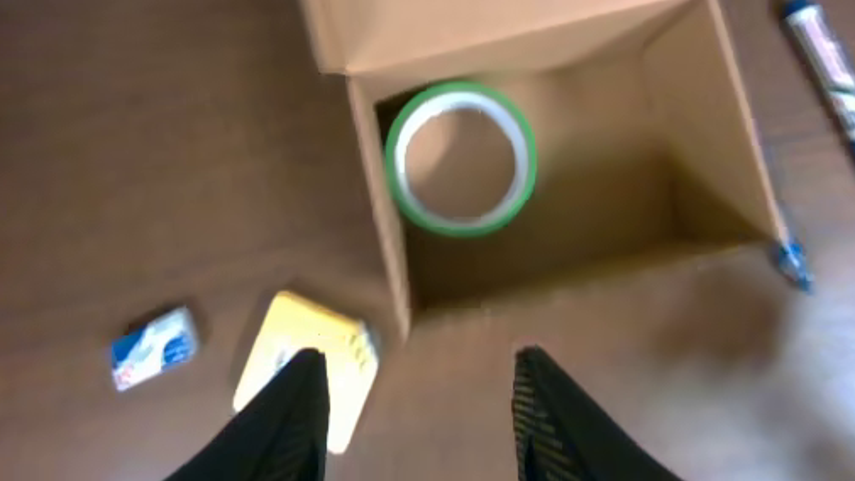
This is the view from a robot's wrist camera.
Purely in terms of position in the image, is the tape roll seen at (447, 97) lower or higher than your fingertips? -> Higher
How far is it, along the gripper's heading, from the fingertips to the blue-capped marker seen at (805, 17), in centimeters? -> 29.6 centimeters
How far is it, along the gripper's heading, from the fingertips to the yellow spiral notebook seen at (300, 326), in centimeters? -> 20.7 centimeters
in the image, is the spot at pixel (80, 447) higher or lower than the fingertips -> Lower
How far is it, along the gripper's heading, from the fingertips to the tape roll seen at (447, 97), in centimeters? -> 24.5 centimeters
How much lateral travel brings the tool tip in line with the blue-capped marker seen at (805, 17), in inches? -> Right: 9.7 inches
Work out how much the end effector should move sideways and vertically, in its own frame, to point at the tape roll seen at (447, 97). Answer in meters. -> Right: 0.011 meters, then down: 0.027 meters
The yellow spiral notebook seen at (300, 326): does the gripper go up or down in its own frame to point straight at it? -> Down
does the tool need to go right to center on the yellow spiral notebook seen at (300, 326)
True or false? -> False
